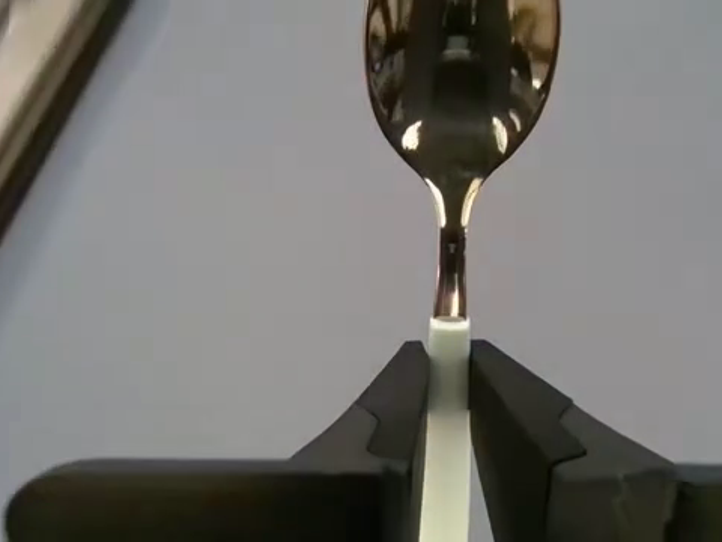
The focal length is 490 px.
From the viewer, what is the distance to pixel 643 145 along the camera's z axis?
0.267 m

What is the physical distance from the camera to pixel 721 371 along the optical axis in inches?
9.07

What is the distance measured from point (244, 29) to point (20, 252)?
19.2cm

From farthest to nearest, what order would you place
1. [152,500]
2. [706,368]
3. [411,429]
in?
1. [706,368]
2. [411,429]
3. [152,500]

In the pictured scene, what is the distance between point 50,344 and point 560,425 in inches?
11.54

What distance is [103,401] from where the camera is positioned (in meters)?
0.268

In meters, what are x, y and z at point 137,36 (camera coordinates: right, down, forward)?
(-0.145, -0.153, 0.330)

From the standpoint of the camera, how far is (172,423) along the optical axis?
0.260m

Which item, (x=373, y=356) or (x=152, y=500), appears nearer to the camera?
(x=152, y=500)

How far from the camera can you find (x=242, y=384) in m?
0.260

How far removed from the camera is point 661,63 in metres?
0.279

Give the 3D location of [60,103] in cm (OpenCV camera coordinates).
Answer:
(-18.5, -10.4, 31.5)

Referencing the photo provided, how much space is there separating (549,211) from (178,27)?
26.5cm

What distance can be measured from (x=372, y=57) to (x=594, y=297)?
199mm

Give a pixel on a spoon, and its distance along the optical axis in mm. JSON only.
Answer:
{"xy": [461, 91], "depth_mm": 100}

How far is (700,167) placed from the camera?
0.851 feet

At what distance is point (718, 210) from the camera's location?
0.252m

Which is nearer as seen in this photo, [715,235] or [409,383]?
[409,383]
